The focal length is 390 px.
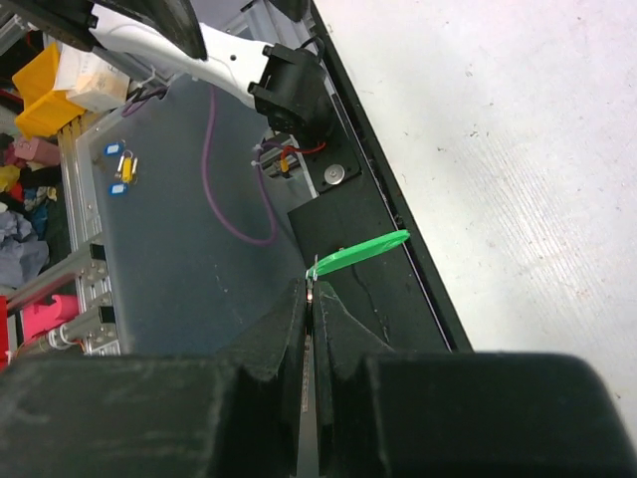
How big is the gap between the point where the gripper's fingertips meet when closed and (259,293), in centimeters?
43.0

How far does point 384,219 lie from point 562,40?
29.6 centimetres

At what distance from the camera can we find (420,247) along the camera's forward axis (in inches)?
19.18

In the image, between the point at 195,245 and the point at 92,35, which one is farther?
the point at 195,245

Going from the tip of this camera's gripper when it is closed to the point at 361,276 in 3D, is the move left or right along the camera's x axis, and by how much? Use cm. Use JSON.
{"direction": "right", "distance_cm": 6.1}

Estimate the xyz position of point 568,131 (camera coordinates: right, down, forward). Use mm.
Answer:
(284, -119, 436)

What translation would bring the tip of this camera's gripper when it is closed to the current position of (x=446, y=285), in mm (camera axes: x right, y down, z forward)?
(156, 37, 312)

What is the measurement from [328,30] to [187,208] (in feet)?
1.195

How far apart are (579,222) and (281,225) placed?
0.369m

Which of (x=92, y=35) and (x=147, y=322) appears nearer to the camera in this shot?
(x=92, y=35)

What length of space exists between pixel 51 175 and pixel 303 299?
2612 millimetres

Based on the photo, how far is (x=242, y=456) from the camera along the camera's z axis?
0.046 m

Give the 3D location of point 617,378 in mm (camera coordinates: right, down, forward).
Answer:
(293, 137, 377)

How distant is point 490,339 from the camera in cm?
43.0

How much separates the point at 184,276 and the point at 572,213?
0.541 meters

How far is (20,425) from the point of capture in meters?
0.030

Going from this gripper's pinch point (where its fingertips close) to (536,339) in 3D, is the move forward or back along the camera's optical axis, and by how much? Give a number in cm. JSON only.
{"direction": "forward", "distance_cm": 26.2}

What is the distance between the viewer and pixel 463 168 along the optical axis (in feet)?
1.569

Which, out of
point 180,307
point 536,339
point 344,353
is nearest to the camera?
point 344,353

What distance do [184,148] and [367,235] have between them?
1.230 feet

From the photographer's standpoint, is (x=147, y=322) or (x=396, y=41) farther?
(x=147, y=322)

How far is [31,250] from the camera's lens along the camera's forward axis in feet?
6.700

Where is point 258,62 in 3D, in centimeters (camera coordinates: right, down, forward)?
(-6.6, -19.8, 44.0)

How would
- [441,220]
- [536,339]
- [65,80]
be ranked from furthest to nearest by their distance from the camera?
[65,80], [441,220], [536,339]

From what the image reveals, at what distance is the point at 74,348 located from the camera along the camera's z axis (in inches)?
27.70

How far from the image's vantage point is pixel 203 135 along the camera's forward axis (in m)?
0.671

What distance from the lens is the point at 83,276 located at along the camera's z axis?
2.400ft
